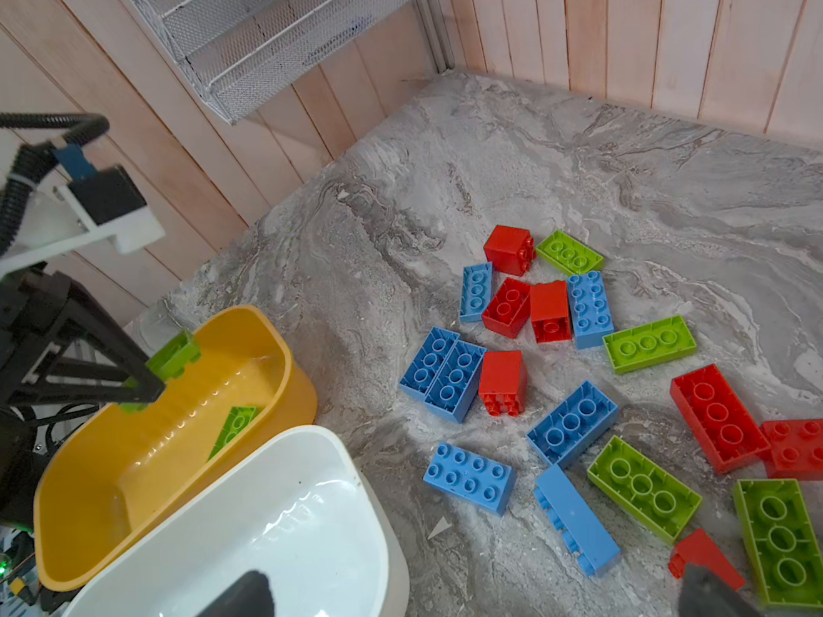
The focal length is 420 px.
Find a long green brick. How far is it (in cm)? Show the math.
Pixel: (644, 346)
Edges: (609, 356), (690, 333)
Size in pixels = √((690 − 609)² + (356 − 333)²) = 84 px
Physical size ≈ 6.6 cm
Distance from the camera = focal length × physical size ÷ size in pixels = 420 × 6.6 ÷ 84 = 33.0 cm
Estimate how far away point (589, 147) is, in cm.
51.2
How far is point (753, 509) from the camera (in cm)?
25.8
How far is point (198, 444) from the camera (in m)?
0.435
